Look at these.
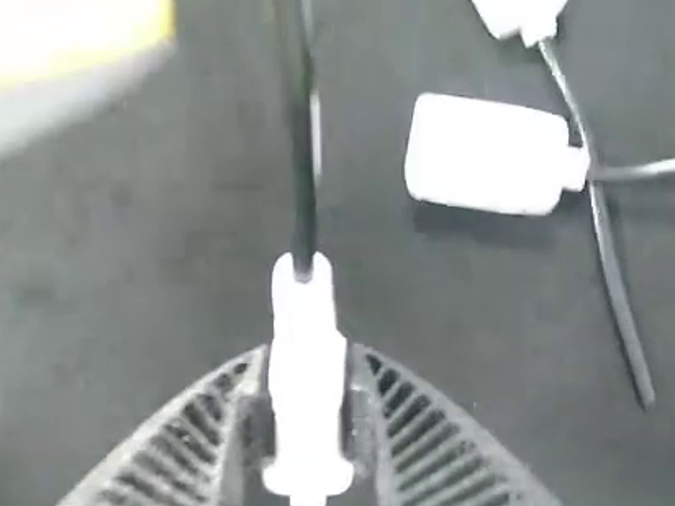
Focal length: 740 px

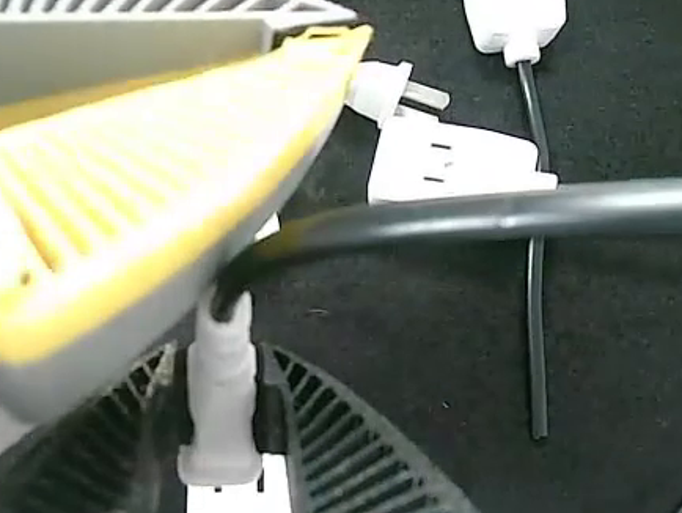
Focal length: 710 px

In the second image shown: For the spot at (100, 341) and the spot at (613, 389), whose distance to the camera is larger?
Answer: The spot at (613, 389) lies farther out.
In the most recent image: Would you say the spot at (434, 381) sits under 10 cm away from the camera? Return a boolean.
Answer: false
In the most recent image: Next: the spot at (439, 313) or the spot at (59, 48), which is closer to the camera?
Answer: the spot at (59, 48)
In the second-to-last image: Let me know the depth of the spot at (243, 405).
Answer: Roughly 11.3 cm from the viewpoint.
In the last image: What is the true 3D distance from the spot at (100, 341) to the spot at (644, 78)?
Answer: Best guess: 25.3 cm.
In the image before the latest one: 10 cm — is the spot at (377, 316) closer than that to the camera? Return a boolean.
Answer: false
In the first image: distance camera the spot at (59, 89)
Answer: That's 14.7 cm.
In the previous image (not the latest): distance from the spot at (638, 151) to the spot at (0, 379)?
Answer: I'd say 23.3 cm.
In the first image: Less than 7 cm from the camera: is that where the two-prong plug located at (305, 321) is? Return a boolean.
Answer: false
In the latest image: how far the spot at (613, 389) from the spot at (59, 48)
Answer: ~20.0 cm
